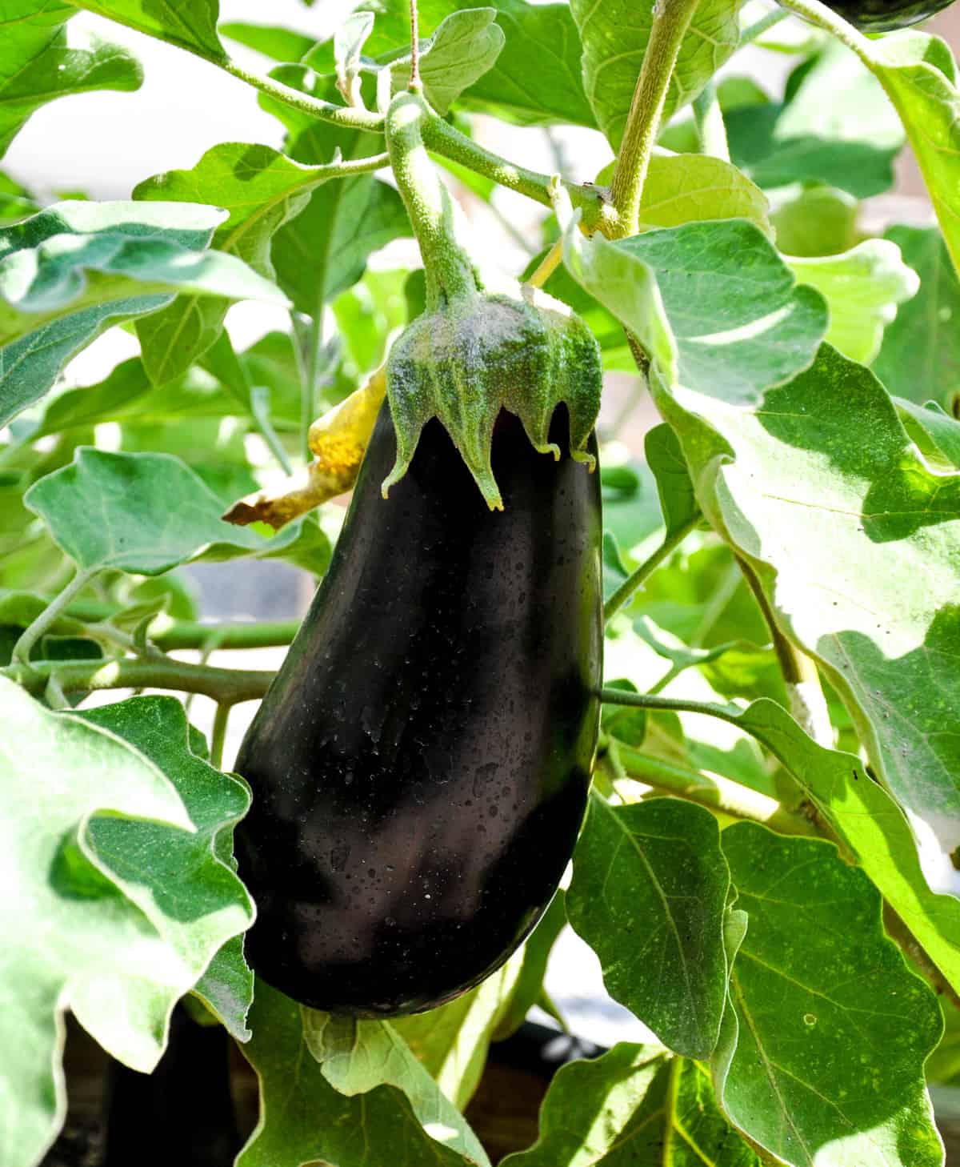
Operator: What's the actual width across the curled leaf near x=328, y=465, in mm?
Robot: 20 millimetres
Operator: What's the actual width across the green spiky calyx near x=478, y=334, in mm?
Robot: 49 millimetres
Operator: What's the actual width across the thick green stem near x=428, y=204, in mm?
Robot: 11 millimetres
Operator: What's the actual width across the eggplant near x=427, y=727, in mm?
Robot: 90 millimetres
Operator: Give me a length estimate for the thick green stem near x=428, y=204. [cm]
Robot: 5.5 centimetres
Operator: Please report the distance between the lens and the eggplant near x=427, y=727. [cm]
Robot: 51.9 centimetres
